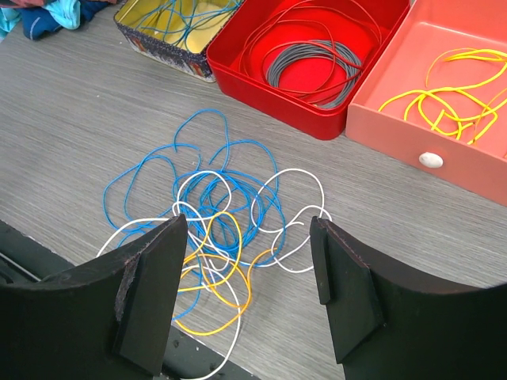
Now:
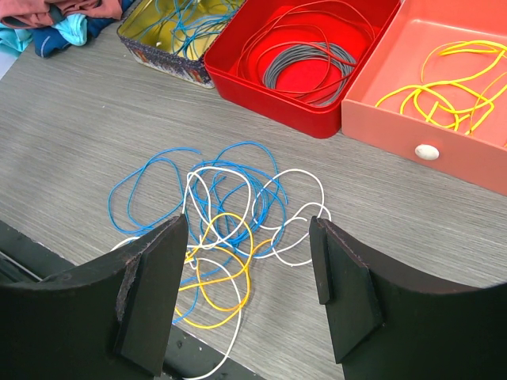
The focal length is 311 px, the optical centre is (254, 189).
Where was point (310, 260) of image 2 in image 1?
[311, 266]
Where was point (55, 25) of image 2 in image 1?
[45, 6]
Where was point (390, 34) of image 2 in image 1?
[398, 37]
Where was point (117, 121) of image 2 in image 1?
[113, 112]
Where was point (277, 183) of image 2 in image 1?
[278, 183]
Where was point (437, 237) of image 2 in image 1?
[436, 245]
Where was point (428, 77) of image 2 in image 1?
[433, 82]
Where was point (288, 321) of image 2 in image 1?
[287, 324]
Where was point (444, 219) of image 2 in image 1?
[444, 227]
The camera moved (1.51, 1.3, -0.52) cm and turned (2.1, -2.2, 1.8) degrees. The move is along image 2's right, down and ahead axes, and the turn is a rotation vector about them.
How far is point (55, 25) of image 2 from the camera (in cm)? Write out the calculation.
Match in image 1: (45, 6)
Lens distortion: small
With the camera's turn undone = (45, 6) rotated by (-2.1, 2.2, -1.8) degrees = (61, 31)
Shift in x = 61 - 55 = 6 px, too small to triangulate
Depth ~ 53.1 cm
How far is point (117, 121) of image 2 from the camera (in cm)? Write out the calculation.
Match in image 1: (113, 112)
Lens distortion: small
With the camera's turn undone = (113, 112) rotated by (-2.1, 2.2, -1.8) degrees = (126, 129)
Shift in x = 126 - 117 = 9 px, too small to triangulate
Depth ~ 46.0 cm
